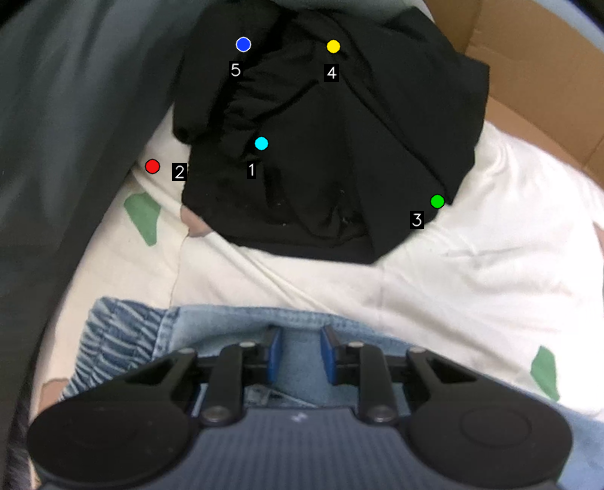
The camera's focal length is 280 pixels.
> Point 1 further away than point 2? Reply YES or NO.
NO.
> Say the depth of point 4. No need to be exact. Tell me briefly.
The depth is 160 mm.
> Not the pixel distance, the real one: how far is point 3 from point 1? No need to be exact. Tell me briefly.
Roughly 131 mm.
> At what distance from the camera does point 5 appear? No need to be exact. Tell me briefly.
Depth: 154 mm.
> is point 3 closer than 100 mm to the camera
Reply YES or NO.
NO.
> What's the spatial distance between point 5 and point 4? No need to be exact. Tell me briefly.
Looks like 66 mm.
